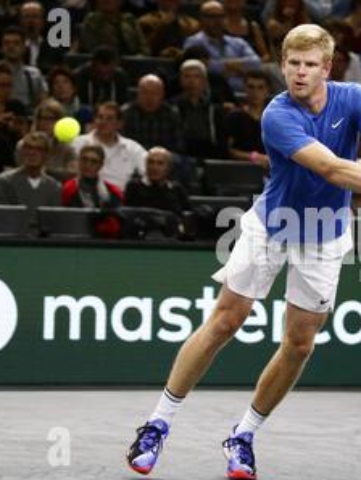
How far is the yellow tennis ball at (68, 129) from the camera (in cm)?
1390.6
